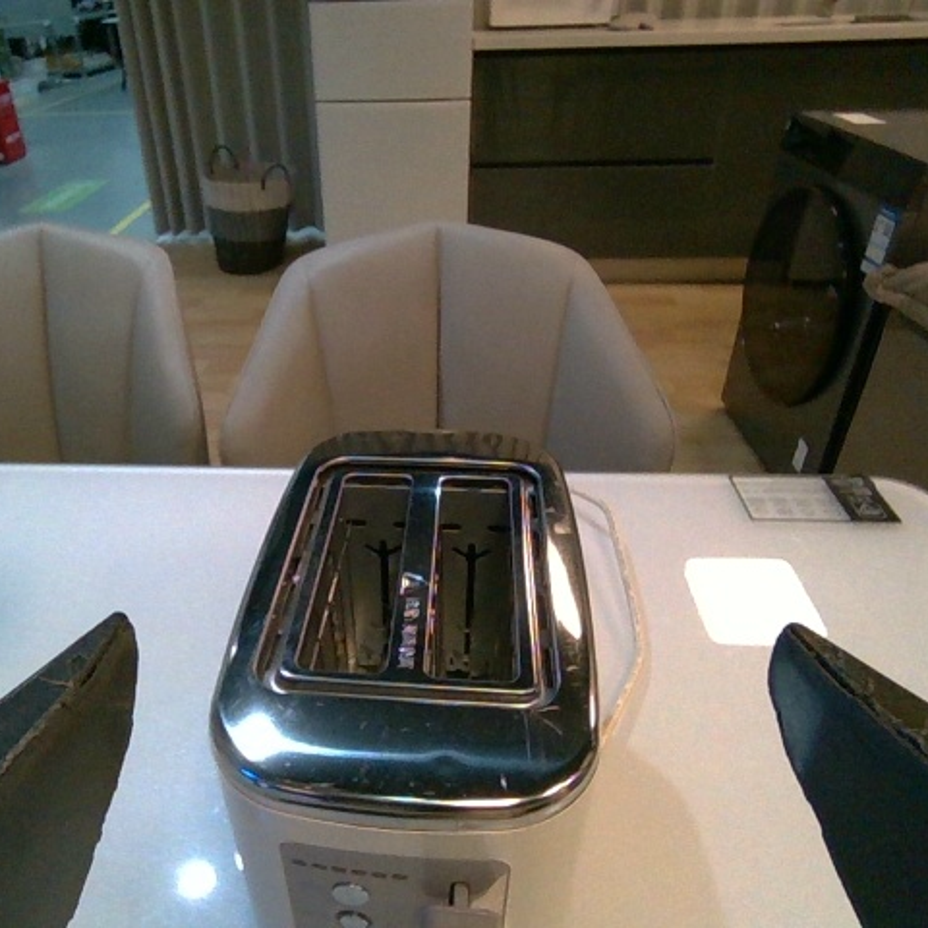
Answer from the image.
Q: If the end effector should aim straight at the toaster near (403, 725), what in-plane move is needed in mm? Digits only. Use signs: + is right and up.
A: [-3, -157]
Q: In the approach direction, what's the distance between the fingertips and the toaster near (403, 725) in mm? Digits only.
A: 127
